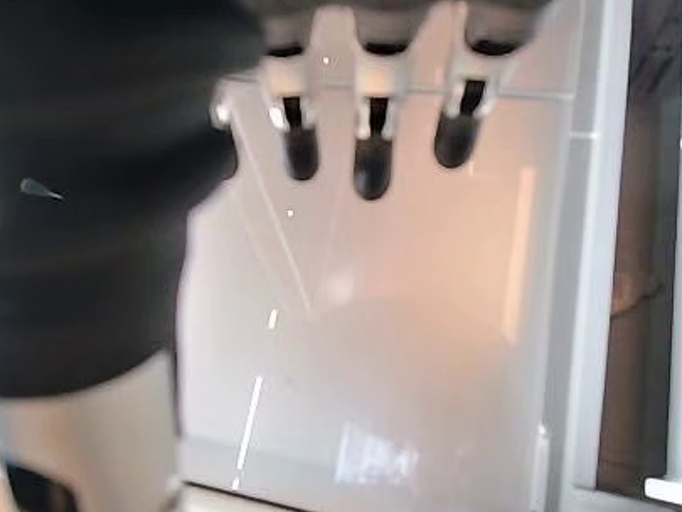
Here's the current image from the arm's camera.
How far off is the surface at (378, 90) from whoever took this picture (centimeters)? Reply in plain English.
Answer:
The surface at (378, 90) has a depth from the camera of 17.2 cm.
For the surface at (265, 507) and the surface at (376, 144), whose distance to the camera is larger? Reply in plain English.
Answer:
Out of the surface at (265, 507) and the surface at (376, 144), the one further from the camera is the surface at (265, 507).
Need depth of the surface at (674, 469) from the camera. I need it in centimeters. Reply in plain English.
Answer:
The surface at (674, 469) lies at roughly 46.2 cm from the camera.
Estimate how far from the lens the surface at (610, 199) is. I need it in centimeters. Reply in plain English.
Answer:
The z-distance from the camera to the surface at (610, 199) is 59.6 cm.
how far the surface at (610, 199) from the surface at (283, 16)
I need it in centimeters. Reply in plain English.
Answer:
The direct distance between the surface at (610, 199) and the surface at (283, 16) works out to 58.6 cm.
